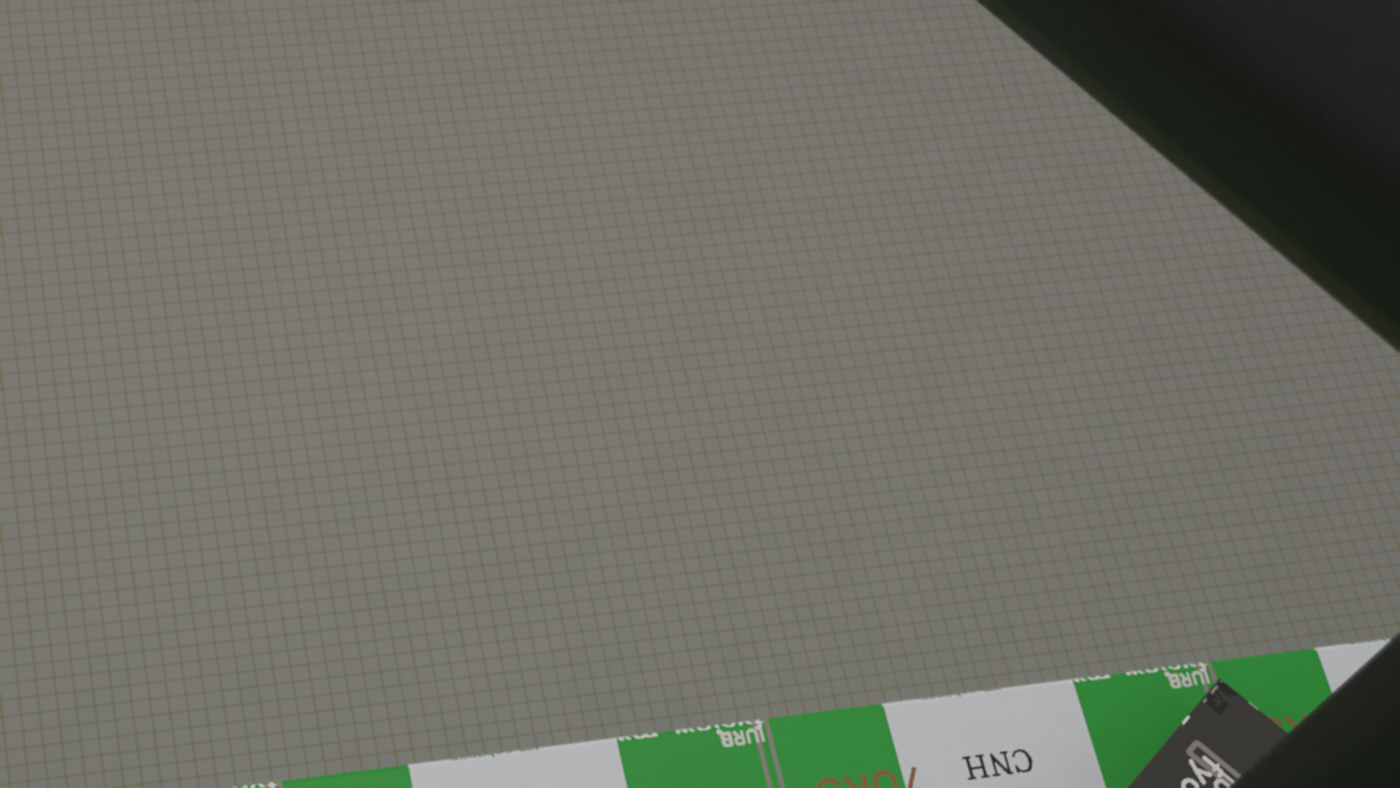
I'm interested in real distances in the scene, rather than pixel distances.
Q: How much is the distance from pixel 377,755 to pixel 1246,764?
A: Around 1.04 metres.
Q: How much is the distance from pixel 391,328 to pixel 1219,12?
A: Around 1.78 metres.
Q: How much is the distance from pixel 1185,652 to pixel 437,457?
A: Around 0.54 metres.
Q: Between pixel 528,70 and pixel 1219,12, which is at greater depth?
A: Pixel 528,70.
